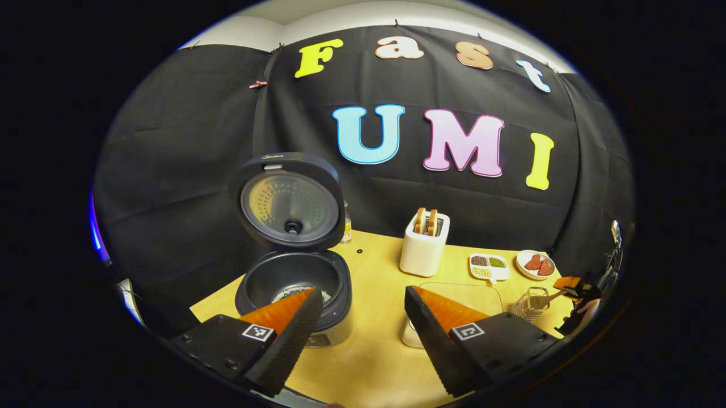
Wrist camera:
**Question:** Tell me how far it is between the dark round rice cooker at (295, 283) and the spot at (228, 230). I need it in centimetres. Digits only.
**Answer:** 68.2

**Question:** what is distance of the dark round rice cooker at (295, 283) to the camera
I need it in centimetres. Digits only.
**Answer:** 39.4

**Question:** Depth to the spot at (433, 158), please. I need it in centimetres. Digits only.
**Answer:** 67.9

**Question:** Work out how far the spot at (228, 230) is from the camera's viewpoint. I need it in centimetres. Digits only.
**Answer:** 77.3

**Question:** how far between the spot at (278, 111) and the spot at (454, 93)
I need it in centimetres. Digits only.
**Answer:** 88.6

